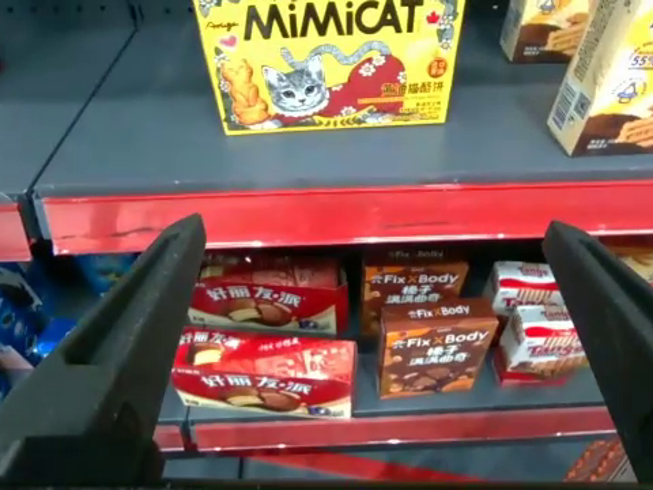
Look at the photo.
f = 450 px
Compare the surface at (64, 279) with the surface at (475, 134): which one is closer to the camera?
surface at (475, 134)

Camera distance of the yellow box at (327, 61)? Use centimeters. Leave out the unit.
32.3

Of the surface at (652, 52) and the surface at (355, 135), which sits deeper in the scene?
surface at (355, 135)

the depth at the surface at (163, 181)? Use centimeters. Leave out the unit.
32.0

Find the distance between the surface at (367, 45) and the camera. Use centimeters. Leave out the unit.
31.9

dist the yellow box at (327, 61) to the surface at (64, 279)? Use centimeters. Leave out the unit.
65.8

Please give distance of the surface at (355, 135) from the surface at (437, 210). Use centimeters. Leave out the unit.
9.2

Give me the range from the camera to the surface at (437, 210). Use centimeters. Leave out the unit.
33.5

